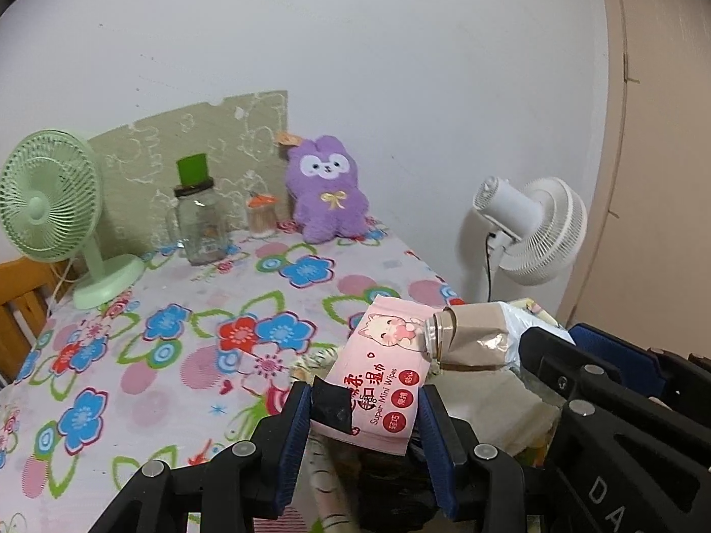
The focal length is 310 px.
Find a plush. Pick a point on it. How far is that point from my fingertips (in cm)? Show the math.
Where the fingertips would meet: pixel (361, 392), depth ≈ 13.1 cm
Plush: pixel (331, 206), depth ≈ 51.4 cm
Forward = object depth − fingertip depth = 51.4 − 13.1 = 38.3 cm
Right of the fingertips ≈ -5.1 cm
Down from the fingertips ≈ -21.3 cm
Total distance = √(forward² + right² + down²) = √(38.3² + (-5.1)² + (-21.3)²) = 44.1 cm
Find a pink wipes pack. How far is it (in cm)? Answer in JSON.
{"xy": [382, 364], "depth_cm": 12.8}
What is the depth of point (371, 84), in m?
0.527
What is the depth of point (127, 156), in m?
0.431
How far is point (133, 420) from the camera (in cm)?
23.9
